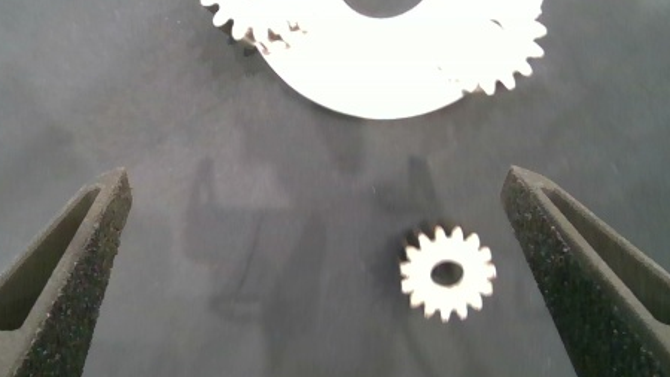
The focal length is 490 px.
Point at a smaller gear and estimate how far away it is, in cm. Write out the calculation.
Position in the image: (445, 294)
Edges: (402, 274), (495, 274)
Size in pixels = 495 − 402 = 93 px
Actual size ≈ 4.1 cm
Depth = focal length × actual size / size in pixels = 490 × 4.1 / 93 = 21.6 cm
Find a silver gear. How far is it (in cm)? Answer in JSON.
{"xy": [259, 15], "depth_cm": 21.9}
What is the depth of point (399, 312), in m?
0.246
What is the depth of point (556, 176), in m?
0.225
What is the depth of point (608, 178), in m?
0.222
